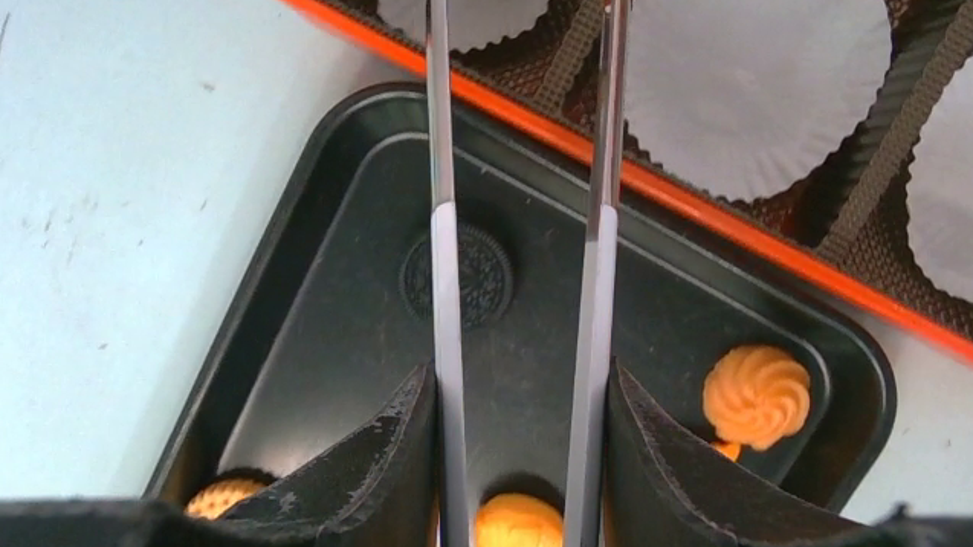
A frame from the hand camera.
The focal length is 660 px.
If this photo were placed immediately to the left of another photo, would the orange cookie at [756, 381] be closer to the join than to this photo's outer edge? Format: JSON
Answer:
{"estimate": "yes"}
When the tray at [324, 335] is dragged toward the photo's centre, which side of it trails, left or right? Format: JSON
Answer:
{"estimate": "left"}
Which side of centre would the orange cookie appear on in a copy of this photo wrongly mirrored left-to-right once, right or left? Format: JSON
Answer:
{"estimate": "left"}
